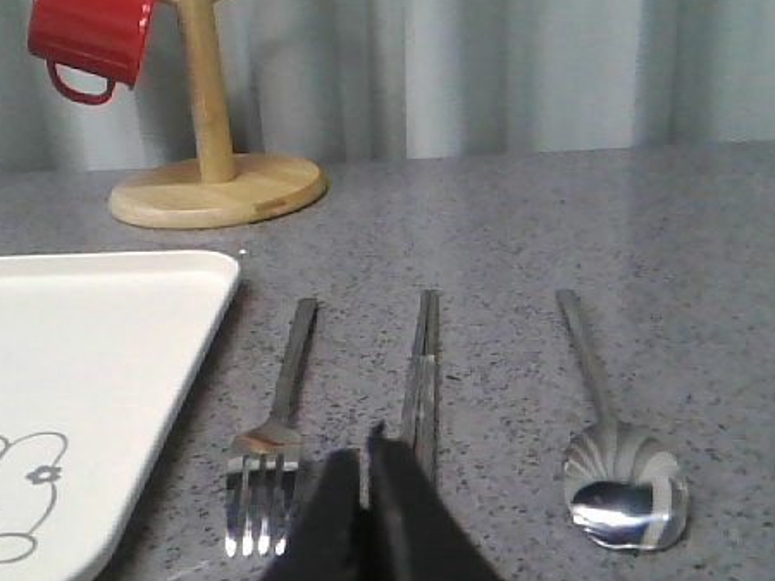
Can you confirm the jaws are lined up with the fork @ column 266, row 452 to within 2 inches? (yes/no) No
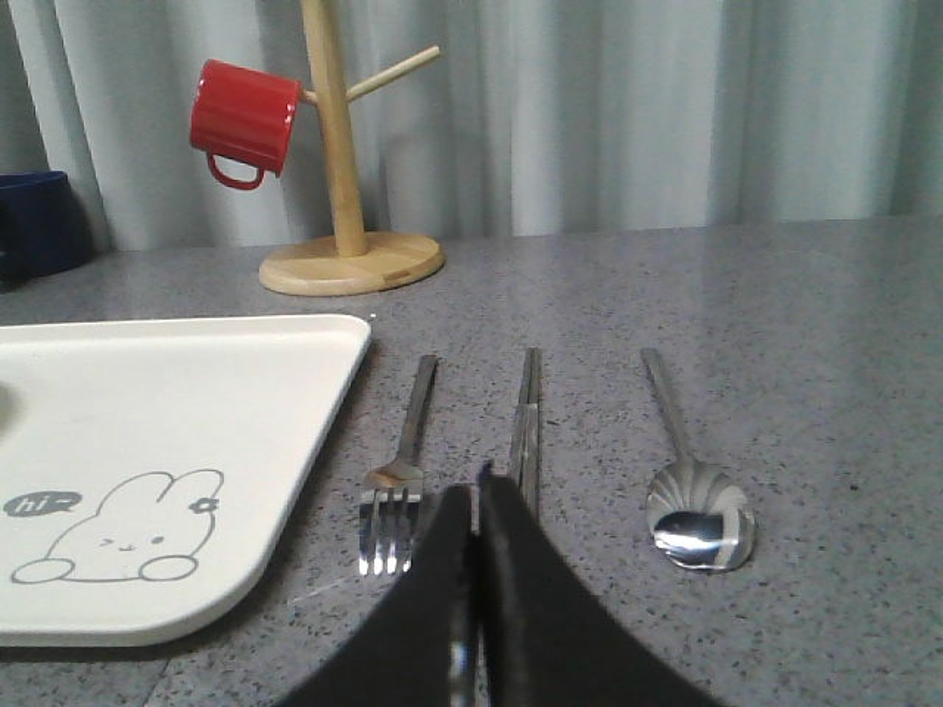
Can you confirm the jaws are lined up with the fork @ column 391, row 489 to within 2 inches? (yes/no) No
